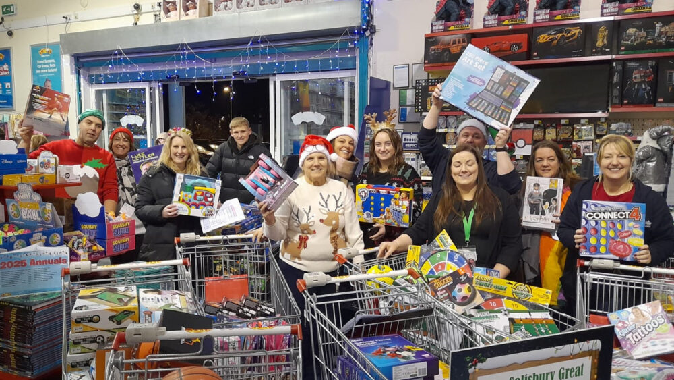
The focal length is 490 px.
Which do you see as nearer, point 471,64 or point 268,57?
point 471,64

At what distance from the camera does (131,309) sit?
1943 mm

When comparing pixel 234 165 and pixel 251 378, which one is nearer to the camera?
pixel 251 378

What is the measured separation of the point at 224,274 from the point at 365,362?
1.57 m

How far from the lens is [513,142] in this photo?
506 cm

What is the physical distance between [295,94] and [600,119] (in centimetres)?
379

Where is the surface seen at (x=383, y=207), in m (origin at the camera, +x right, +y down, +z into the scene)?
(0.32, 0.12, 3.29)

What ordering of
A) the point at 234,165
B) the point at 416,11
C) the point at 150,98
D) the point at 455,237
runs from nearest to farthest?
the point at 455,237 < the point at 234,165 < the point at 416,11 < the point at 150,98

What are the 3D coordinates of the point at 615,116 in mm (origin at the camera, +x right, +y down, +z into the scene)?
(2769, -730, 4836)

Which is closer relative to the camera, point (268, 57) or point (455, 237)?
point (455, 237)

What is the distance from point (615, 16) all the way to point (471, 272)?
11.8 feet

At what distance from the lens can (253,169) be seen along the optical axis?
8.63ft

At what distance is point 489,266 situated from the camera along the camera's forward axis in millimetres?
2553

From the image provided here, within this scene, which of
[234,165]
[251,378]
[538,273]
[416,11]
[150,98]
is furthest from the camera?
[150,98]

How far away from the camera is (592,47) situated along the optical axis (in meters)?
4.61

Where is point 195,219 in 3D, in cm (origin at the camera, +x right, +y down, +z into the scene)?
(-100, 20, 344)

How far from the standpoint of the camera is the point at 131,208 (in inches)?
167

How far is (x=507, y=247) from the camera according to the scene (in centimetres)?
257

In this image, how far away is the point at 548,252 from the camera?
10.0ft

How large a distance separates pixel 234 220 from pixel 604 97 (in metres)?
3.67

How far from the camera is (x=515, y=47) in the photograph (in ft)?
15.9

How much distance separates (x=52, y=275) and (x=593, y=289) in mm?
2864

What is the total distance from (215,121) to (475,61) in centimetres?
558
